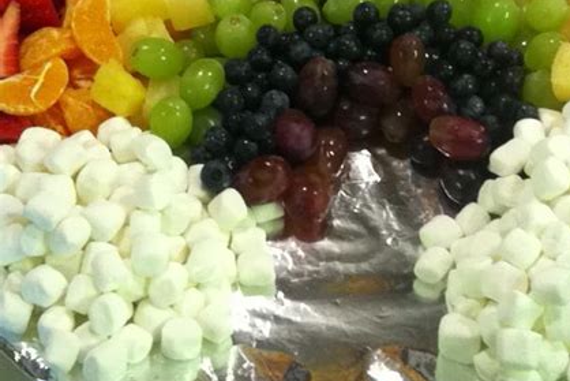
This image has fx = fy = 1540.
Could you estimate how far the marshmallow at (42, 286) is from the camera? Report lengths in inches. The marshmallow at (42, 286) sits about 23.3 inches away.
The mandarin orange segment at (96, 27) — depth? Report lengths in inches. About 26.5 inches from the camera.
how far is the mandarin orange segment at (96, 27) from the marshmallow at (42, 286) in real life
Report lengths in inches. Around 5.2 inches.
Calculate the distance from pixel (90, 269) to pixel (116, 331). Report lengths in inches. It comes to 1.0 inches.
Measure the straight-line distance from pixel (123, 74) to pixel (502, 58). Report lengths in inches. 6.4 inches or so.
What depth would a depth sensor at the camera report for pixel (123, 74)? Report lengths in inches. Roughly 25.8 inches from the viewpoint.
Camera distance of pixel (116, 331)? Report lengths in inches. About 23.2 inches from the camera.
